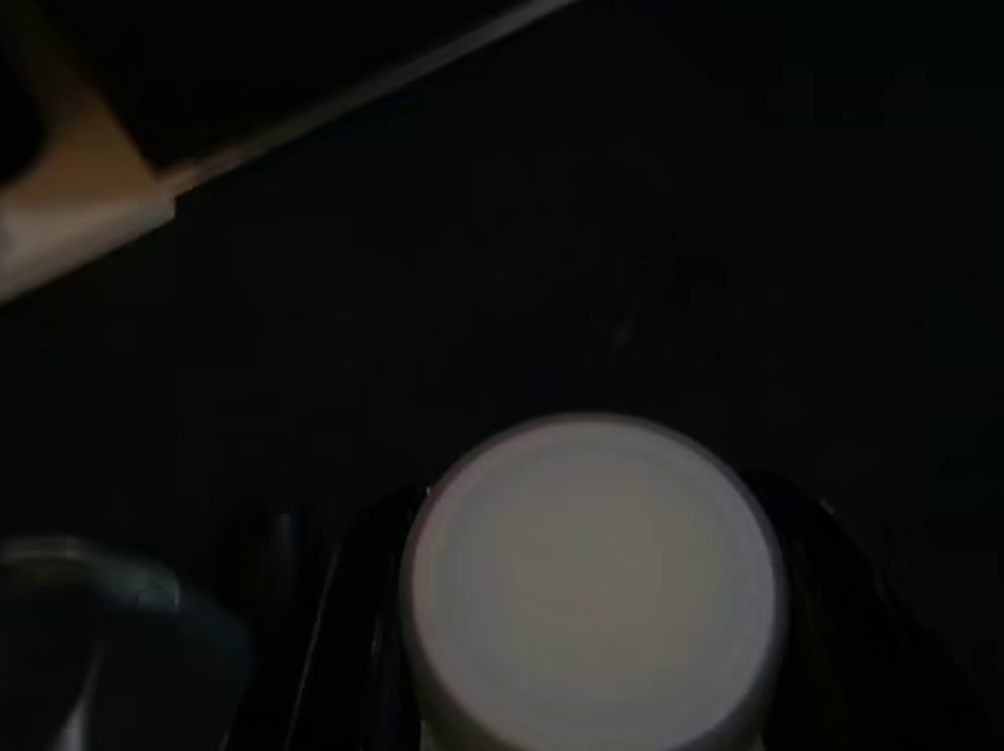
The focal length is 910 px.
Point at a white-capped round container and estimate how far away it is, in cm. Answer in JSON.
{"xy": [593, 582], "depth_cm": 7.5}
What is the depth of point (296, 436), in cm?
65.7
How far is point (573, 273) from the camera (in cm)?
70.5
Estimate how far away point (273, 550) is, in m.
0.640
